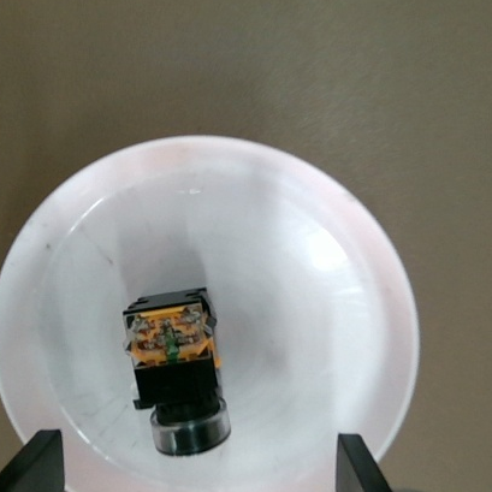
Query: Lateral shift needed to align the end effector with the plate near 329,285?
a. right by 5.3 centimeters b. left by 5.3 centimeters
Result: a
Query: Lateral shift needed to align the end effector with the switch near 173,359?
Result: left by 1.4 centimeters
Query: Along the approach direction, how far must the gripper still advance to reach the plate near 329,285?
a. 41.9 centimeters b. 20.6 centimeters c. 10.2 centimeters d. 5.0 centimeters
Result: d
Query: Question for the scene: gripper goes 6 centimeters ahead in its facing direction — is the switch near 173,359 still beyond it?
a. Yes b. No
Result: b
Query: Up or down in the image to point at the switch near 173,359?
a. up b. down
Result: a
